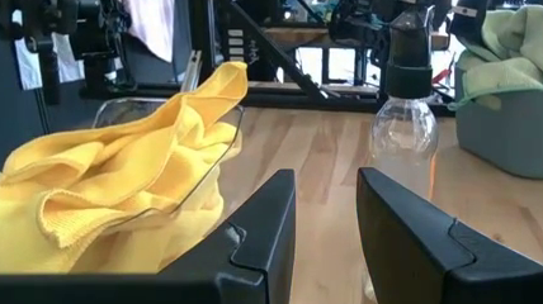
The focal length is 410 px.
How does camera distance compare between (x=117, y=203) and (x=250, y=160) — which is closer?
(x=117, y=203)

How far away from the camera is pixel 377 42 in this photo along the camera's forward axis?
2.302 feet

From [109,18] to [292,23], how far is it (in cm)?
129.4

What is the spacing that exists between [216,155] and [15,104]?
2.746 metres

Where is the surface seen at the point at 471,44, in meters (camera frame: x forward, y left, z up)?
(0.521, -0.265, 0.142)

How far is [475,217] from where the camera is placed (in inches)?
16.99

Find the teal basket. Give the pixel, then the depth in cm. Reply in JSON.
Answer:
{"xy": [527, 153], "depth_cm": 48.7}

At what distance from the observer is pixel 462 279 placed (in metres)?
0.056

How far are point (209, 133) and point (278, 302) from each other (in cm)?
33.8

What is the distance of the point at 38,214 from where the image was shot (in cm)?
21.8

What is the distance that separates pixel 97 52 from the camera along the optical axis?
33.45 inches

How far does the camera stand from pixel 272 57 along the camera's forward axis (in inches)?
30.16

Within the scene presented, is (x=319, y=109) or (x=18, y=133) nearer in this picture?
(x=319, y=109)

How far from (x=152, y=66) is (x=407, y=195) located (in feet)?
12.676

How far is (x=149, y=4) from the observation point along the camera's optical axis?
3443 millimetres

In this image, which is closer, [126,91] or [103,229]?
[103,229]

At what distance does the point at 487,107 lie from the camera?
0.512m

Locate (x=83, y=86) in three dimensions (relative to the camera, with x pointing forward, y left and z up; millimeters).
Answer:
(978, 439, 154)
